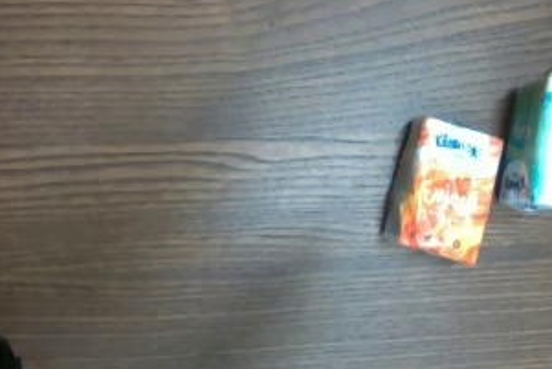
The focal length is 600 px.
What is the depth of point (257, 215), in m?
0.347
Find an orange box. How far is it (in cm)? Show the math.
Position in the image: (450, 160)
Endpoints: (426, 251), (461, 127)
Size in the image = √((461 - 426)² + (251 - 127)²) = 129 px
Real size ≈ 7.3 cm
Depth = focal length × real size / size in the image = 600 × 7.3 / 129 = 34.0 cm
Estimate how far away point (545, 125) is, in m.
0.325
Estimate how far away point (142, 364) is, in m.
0.332
